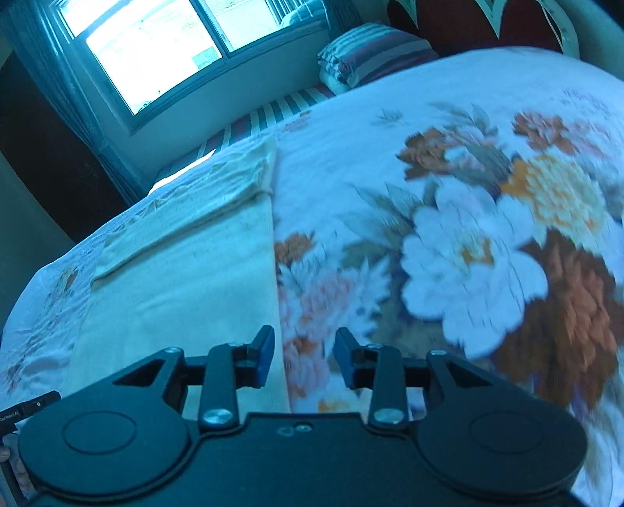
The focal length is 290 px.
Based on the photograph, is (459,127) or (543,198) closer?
(543,198)

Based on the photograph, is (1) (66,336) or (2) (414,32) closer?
(1) (66,336)

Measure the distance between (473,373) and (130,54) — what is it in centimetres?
243.9

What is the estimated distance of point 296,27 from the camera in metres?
1.479

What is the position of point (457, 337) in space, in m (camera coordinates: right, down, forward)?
(0.104, 0.048, 0.176)

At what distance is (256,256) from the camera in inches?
12.10

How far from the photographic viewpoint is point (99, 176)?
1797 millimetres

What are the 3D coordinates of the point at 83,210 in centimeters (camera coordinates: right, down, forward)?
(-194.4, -49.0, 195.6)

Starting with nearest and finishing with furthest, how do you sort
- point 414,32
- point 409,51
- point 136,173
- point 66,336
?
point 66,336, point 409,51, point 414,32, point 136,173

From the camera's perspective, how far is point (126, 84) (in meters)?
1.532

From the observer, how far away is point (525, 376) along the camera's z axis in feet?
0.448

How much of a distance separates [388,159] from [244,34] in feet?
6.666

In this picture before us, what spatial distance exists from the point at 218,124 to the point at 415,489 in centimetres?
218.9

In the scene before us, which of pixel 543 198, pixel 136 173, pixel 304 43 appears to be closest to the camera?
pixel 543 198

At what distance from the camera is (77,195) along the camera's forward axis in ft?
6.057

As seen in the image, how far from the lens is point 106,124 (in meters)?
1.568

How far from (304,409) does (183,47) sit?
2.266 m

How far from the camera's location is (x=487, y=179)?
0.810 feet

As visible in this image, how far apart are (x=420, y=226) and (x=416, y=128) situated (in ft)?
0.635

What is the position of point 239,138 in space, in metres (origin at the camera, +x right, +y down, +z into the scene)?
(-0.387, -0.746, 1.545)

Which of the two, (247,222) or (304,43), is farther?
(304,43)

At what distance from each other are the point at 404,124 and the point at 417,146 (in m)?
0.069

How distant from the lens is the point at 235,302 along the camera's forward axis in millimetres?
277
